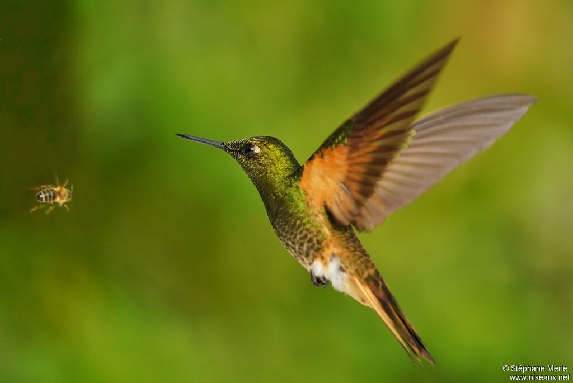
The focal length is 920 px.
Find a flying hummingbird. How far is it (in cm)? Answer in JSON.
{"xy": [369, 180], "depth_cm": 27.5}
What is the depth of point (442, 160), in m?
0.290
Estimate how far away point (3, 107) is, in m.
0.359
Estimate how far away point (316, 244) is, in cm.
30.8
